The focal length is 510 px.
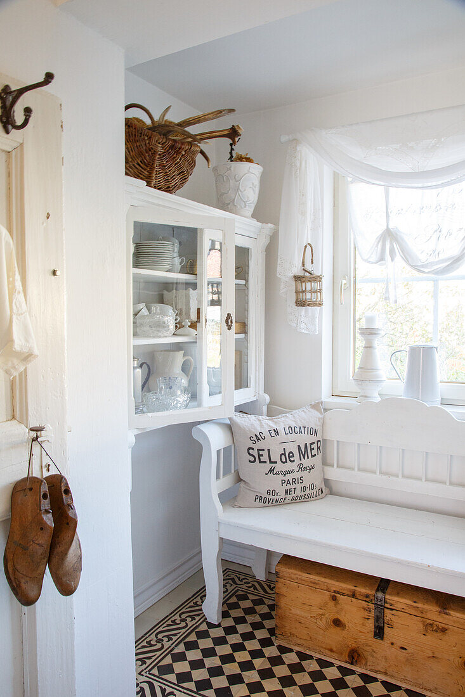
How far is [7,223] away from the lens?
1.25 meters

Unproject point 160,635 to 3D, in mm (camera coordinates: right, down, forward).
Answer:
(-305, 1213, 2170)

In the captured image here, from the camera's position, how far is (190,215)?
195 centimetres

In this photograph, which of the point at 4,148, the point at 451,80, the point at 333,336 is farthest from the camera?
the point at 333,336

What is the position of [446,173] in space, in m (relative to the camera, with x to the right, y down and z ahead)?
(0.88, -0.72, 2.11)

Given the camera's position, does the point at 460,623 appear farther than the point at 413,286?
No

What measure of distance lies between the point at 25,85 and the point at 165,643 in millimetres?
2065

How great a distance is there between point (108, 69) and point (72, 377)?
93 cm

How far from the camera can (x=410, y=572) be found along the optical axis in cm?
184

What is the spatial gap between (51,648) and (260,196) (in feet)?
7.21

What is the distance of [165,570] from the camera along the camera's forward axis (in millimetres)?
2537

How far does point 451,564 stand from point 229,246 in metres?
1.43

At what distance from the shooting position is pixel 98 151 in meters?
1.54

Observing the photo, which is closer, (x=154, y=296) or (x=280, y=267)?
(x=154, y=296)

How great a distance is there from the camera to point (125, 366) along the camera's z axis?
1668 millimetres

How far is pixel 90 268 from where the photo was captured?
152cm

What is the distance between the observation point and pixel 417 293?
246cm

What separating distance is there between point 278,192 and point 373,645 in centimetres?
208

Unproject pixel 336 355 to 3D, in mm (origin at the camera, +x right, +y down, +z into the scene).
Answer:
(542, 35, 2682)

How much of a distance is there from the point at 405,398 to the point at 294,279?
0.76 m

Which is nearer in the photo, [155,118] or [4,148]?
[4,148]

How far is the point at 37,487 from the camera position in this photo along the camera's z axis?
125cm

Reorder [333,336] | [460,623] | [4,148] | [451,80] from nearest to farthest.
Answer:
[4,148], [460,623], [451,80], [333,336]
